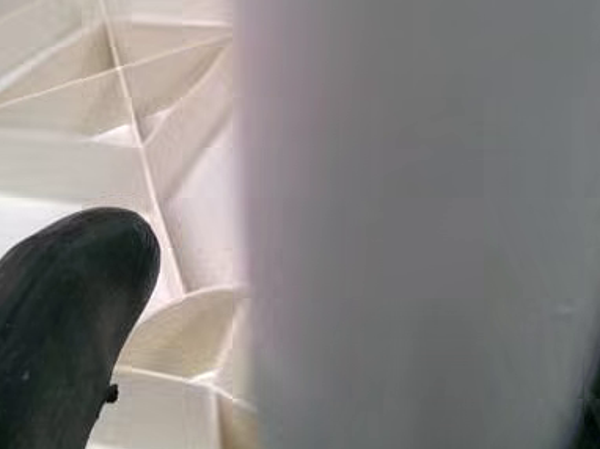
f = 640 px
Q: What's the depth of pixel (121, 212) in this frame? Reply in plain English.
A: I'd say 96 mm.
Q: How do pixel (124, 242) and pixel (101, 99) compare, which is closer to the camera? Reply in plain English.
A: That's pixel (124, 242).
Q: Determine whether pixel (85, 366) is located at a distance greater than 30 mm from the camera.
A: Yes.
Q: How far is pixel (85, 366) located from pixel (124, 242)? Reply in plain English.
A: Roughly 21 mm.
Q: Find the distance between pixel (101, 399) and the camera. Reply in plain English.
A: Somewhere near 79 mm.
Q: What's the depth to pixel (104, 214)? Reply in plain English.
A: Looks like 92 mm.
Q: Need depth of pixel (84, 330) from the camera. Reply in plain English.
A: 74 mm.
